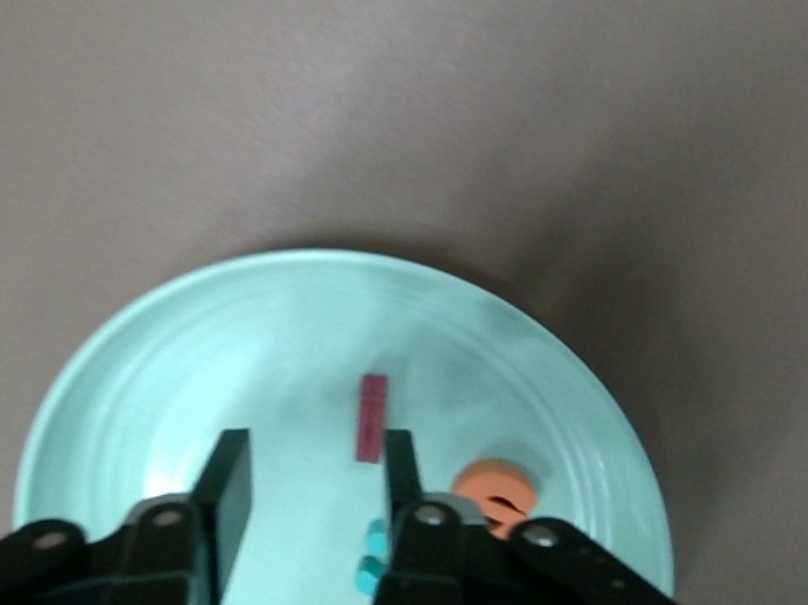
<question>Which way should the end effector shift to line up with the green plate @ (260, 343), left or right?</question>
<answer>left</answer>
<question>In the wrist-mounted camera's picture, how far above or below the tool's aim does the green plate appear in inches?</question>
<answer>up by 0.9 inches</answer>
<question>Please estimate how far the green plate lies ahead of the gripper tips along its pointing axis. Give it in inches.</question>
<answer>1.4 inches</answer>
